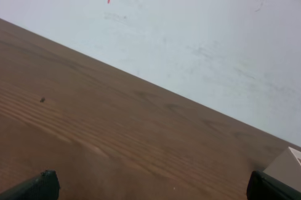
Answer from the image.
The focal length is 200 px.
<question>What forward distance along the tool axis separates the fingertips from the container located at (296, 169)? Round it. Use a full sentence.</question>
<answer>In the gripper's forward direction, the gap from the tips to the container located at (296, 169) measures 0.18 m.</answer>
<question>Where's the container located at (296, 169) relative to the claw, left or right? Use a full sentence.</question>
<answer>In the photo, the container located at (296, 169) is found to the right of the gripper.</answer>
